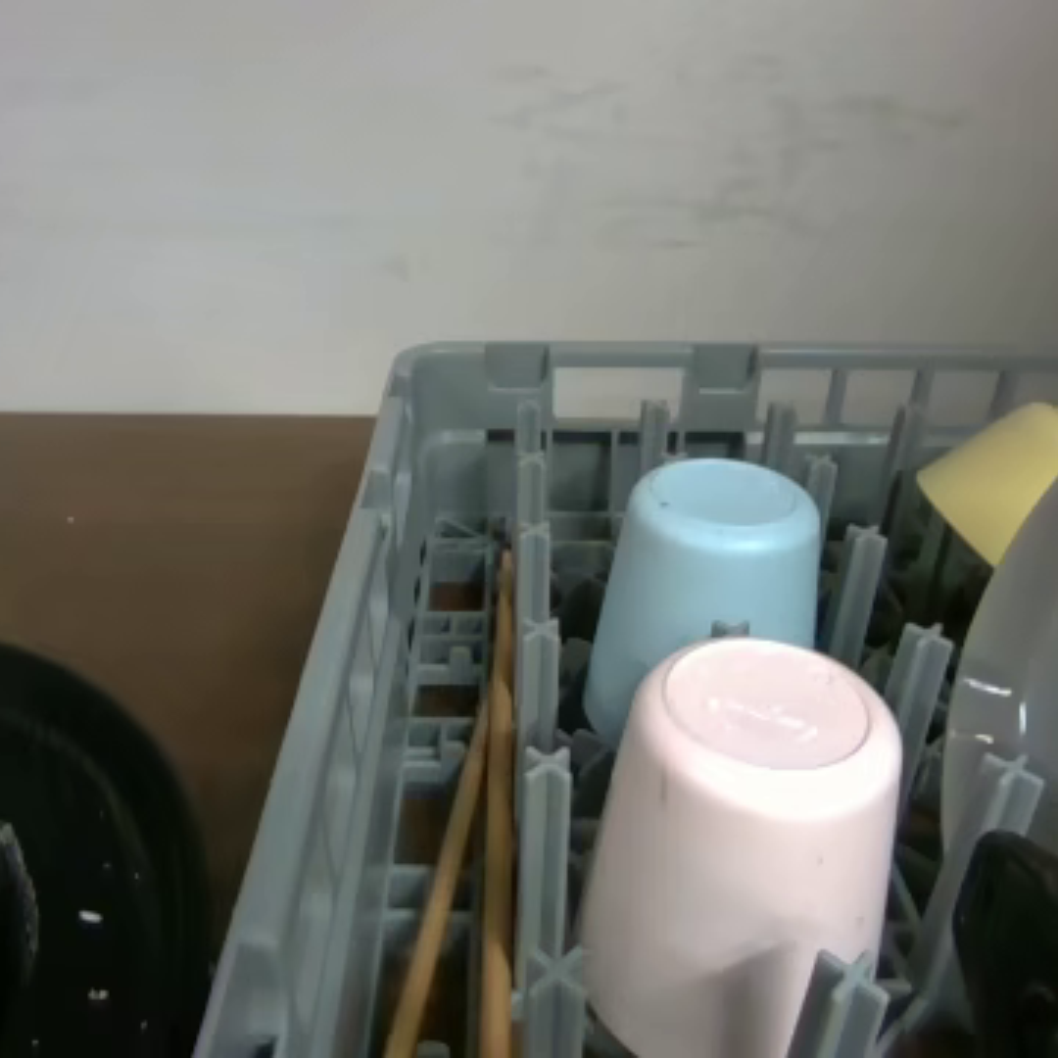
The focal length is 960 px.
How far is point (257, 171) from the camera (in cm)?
56.0
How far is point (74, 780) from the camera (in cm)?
33.8
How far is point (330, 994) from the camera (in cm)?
20.8
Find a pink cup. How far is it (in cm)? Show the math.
Position in the image: (753, 803)
Edge pixels: (601, 835), (887, 871)
Size in the image = √((887 - 601)² + (871 - 835)²) = 288 px
Actual size ≈ 6.1 cm
Distance = focal length · actual size / size in the image = 960 · 6.1 / 288 = 20.3 cm
